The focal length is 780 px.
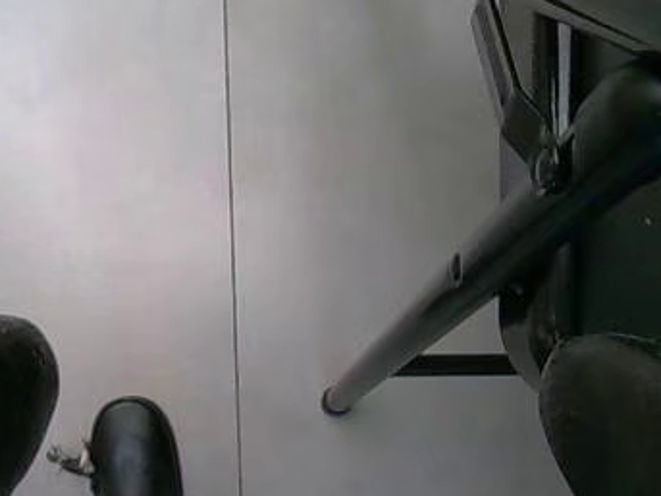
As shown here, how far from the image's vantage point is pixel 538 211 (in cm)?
24.8

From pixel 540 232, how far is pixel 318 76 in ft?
1.445

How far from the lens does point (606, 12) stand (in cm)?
20.6

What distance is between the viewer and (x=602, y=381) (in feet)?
0.311

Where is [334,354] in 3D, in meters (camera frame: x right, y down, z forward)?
(0.002, 0.089, 0.655)

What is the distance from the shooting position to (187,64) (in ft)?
2.163

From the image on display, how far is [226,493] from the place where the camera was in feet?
2.097

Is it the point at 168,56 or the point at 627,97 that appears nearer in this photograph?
the point at 627,97

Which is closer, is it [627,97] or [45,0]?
[627,97]

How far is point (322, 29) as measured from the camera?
2.206 ft

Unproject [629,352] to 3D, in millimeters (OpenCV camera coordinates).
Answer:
(34, 12, 93)

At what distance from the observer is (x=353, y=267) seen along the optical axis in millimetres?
658

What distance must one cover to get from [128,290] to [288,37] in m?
0.250

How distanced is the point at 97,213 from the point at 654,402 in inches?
23.54

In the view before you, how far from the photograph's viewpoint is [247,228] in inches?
25.62

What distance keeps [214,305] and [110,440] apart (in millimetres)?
139

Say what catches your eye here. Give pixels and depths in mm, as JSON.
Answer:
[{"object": "folding black chair", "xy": [617, 29], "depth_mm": 203}]
